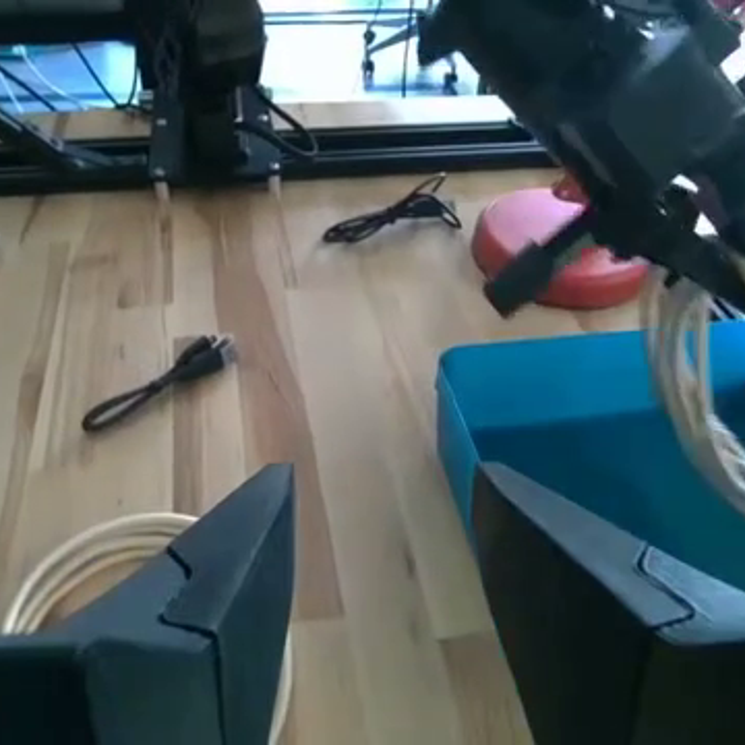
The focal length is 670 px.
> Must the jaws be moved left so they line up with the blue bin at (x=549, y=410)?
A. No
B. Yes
A. No
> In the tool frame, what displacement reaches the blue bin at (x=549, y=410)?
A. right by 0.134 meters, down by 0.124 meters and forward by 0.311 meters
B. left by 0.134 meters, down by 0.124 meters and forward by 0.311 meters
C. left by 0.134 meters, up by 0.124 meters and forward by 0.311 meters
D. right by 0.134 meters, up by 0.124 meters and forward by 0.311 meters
A. right by 0.134 meters, down by 0.124 meters and forward by 0.311 meters
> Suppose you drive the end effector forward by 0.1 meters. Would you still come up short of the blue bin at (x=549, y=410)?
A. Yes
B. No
A. Yes
